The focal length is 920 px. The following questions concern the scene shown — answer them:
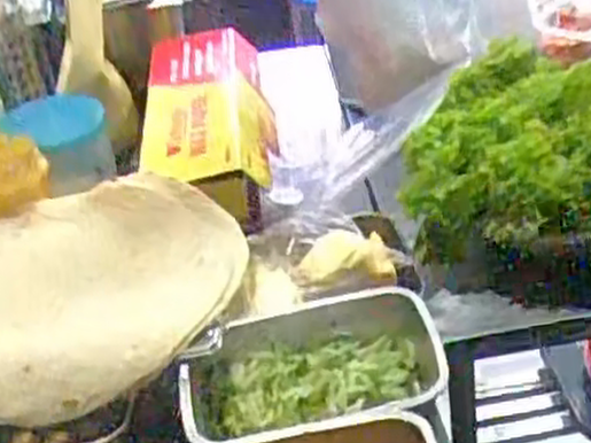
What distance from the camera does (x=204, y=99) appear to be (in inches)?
40.33

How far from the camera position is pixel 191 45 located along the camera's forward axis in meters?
1.146

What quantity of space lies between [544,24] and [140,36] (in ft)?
1.660

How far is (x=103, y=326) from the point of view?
73.3 cm

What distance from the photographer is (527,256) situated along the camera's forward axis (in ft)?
2.516

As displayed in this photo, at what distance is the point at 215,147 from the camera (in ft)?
2.864

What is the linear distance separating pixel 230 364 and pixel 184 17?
64.2cm

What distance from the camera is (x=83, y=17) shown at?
1055 mm

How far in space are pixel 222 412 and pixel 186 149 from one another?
1.021 feet

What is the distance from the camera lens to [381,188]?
904 millimetres

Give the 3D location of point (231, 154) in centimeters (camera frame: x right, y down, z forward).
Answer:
(-5.9, -6.2, 87.3)

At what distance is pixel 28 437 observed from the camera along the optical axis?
2.245 ft

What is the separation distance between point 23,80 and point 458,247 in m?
0.547

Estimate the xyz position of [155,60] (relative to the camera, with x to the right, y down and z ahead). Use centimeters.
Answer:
(-16.6, -19.2, 113.7)

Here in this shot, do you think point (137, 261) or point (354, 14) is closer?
point (137, 261)

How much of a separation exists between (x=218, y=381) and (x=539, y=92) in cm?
40.3

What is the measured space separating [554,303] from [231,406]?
0.978 feet

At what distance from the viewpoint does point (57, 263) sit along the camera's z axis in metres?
0.814

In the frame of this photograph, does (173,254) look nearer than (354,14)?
Yes

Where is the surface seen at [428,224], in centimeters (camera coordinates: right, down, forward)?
(11.8, 0.3, 80.7)

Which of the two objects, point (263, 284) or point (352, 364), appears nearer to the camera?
point (352, 364)

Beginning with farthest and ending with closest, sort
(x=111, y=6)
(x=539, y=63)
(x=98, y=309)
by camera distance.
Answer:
(x=111, y=6) → (x=539, y=63) → (x=98, y=309)

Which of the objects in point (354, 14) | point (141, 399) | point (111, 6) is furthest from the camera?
point (111, 6)
